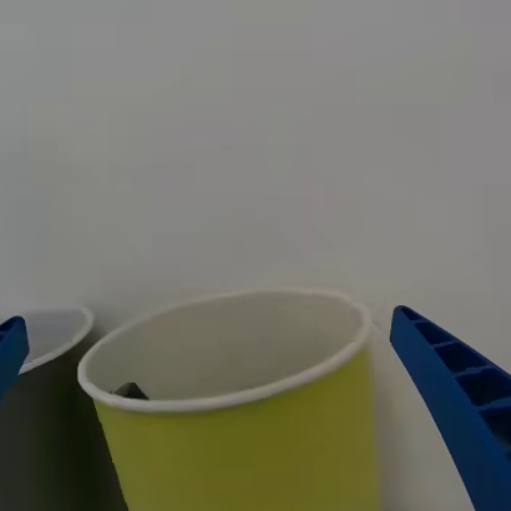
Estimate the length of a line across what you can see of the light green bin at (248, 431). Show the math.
Physical span ≈ 17.7 cm
Edges: (108, 449), (373, 433)
Apparent span = sqrt((373 - 108)^2 + (449 - 433)^2) = 265 px
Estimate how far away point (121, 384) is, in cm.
37.2
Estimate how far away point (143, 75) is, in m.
0.45
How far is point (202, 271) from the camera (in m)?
0.45
